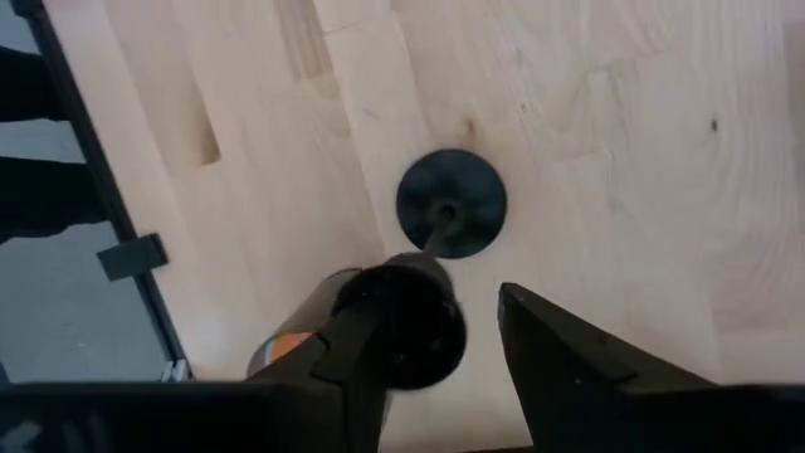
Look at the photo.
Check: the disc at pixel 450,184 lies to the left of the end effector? No.
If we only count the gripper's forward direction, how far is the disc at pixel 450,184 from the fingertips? Something like 5.6 in.
